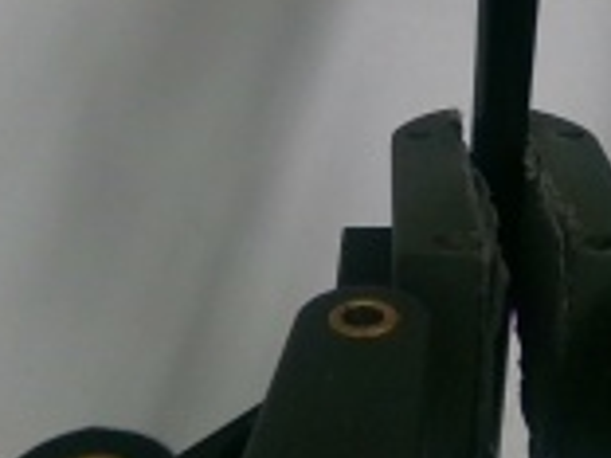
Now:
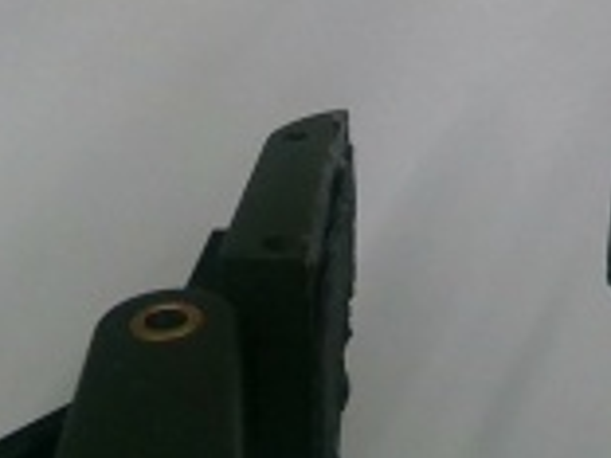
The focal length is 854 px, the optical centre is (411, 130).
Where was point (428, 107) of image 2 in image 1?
[162, 261]
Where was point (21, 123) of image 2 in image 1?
out of view
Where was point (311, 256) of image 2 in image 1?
on the gripper
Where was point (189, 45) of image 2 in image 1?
out of view
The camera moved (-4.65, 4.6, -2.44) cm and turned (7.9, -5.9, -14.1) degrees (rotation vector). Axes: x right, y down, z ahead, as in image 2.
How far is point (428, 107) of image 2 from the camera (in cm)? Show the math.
Match in image 1: (162, 261)
Lens distortion: small
Without the rotation = (162, 261) rotated by (-7.9, 5.9, 14.1) degrees = (211, 324)
Shift in x = 211 − 428 = -217 px
Pixels from centre = 211 − 411 = -200 px
Depth = (focal length × move right − pixels from centre × move ahead) / shift = (854 × (-4.65) − (-200) × (-2.44)) / (-217) = (-3971.1 − 488) / (-217) = -4459.1 / (-217) = 20.5 cm
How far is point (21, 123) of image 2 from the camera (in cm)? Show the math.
Match in image 1: out of view, so can't triangulate
Depth by eye ≈ 19.5 cm
